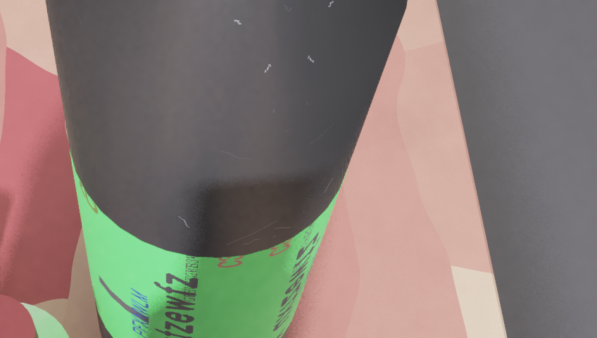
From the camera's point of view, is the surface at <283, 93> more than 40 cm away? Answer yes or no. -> No
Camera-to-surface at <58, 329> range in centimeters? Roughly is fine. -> 32 cm
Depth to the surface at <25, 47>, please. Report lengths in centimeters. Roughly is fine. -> 47 cm
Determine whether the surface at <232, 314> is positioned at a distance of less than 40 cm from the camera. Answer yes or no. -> Yes
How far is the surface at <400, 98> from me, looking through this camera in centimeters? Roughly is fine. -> 49 cm
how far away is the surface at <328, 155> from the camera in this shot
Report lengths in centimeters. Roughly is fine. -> 23 cm
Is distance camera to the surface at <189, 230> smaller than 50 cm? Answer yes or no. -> Yes
